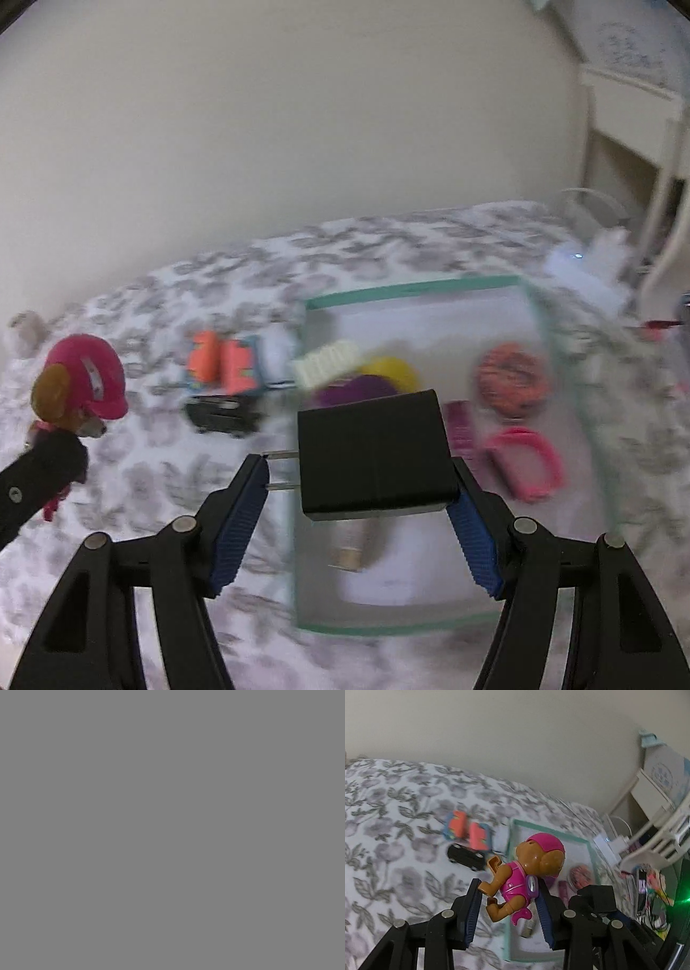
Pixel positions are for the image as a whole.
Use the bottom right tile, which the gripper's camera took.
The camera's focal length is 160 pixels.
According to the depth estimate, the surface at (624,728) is 40.9cm from the camera.
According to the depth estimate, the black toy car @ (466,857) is 27.9cm from the camera.
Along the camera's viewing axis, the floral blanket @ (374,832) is 24.8cm out.
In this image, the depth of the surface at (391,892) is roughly 19.8cm.
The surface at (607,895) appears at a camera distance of 16.9cm.
